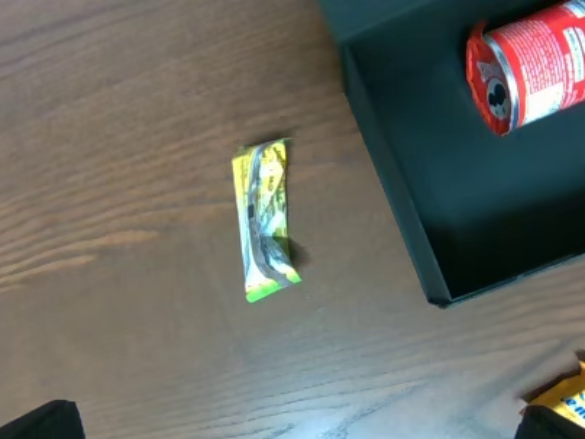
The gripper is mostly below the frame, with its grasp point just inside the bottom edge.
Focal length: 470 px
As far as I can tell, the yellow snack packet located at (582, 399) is 31.5 cm from the camera.
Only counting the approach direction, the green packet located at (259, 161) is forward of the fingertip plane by 27.9 cm.
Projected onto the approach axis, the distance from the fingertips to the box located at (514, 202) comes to 26.3 cm.
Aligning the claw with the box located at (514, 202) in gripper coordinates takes 16.4 cm right and 4.2 cm down.
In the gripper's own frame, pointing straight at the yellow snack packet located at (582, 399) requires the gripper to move down.
